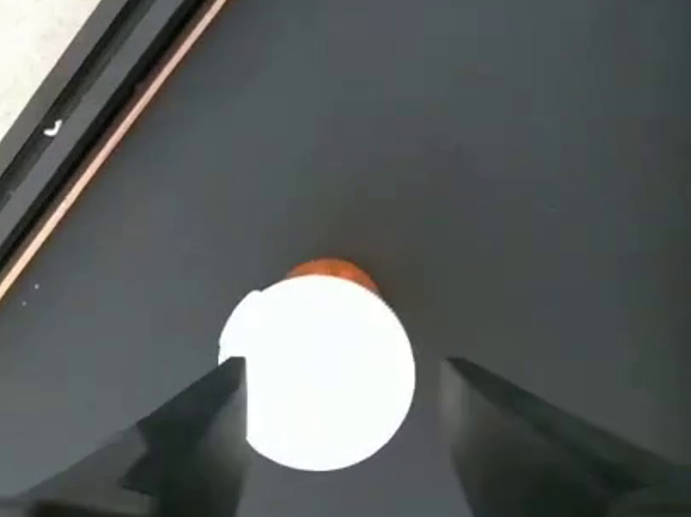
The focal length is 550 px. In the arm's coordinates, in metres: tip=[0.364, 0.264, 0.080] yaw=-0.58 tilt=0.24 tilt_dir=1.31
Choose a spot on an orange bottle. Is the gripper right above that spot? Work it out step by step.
Orange bottle: at (318, 371)
Where the gripper would land: (342, 382)
Gap right in the picture ≈ -0.005 m
Gap up in the picture ≈ 0.002 m
Picture right, in the arm's axes = (cos(yaw), sin(yaw)) = (cos(-0.58), sin(-0.58)) = (0.836, -0.548)
Picture up, in the arm's axes = (-sin(yaw), cos(yaw)) = (0.548, 0.836)
Move = gap right * picture right + gap up * picture up = -0.005 * (0.836, -0.548) + 0.002 * (0.548, 0.836) = (-0.003, 0.004) m
Target = tip + move = (0.364, 0.264) + (-0.003, 0.004) = (0.361, 0.268) m
Length of the move = sqrt((-0.003)^2 + 0.004^2) = 0.005 m
Lined up (within 0.02 m)? 0.005 < 0.02, so yes
